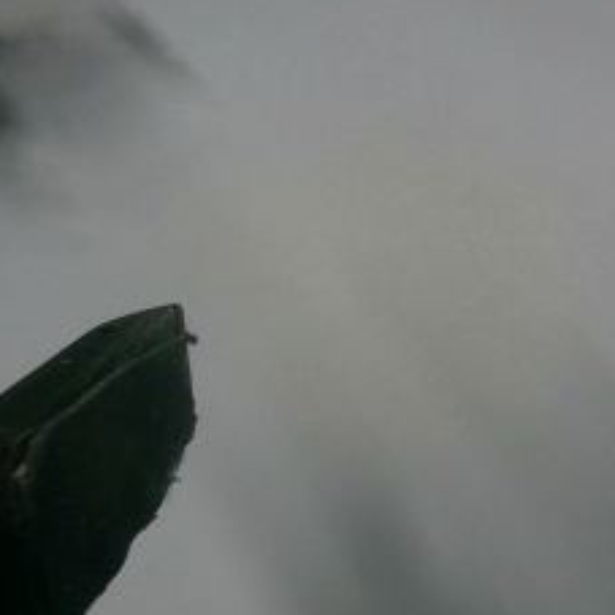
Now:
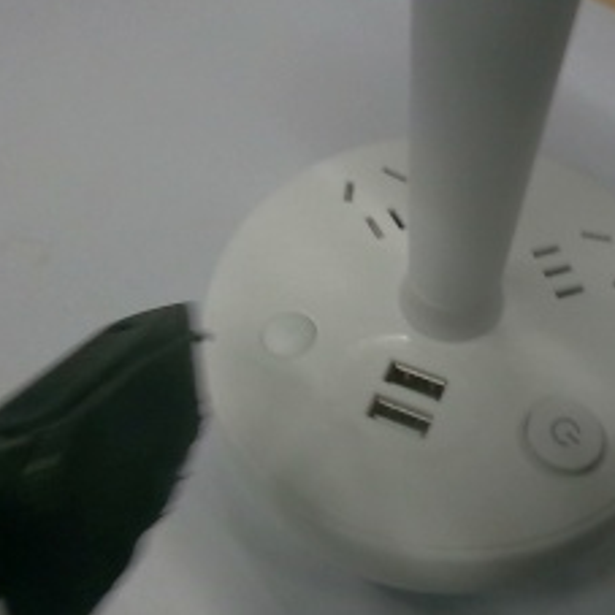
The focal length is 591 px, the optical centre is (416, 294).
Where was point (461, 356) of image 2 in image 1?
out of view
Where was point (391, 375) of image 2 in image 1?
out of view
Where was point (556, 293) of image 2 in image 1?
out of view
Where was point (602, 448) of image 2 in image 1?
out of view
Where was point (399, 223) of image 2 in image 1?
out of view
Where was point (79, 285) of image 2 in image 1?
out of view
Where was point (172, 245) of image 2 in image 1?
out of view
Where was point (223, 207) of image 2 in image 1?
out of view
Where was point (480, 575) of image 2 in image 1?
out of view
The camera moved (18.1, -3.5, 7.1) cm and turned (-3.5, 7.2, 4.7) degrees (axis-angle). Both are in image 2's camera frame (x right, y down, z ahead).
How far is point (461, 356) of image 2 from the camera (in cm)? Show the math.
Match in image 1: out of view, so can't triangulate
Depth: about 13.0 cm
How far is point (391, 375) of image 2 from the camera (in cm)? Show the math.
Match in image 1: out of view, so can't triangulate
Depth: about 12.7 cm
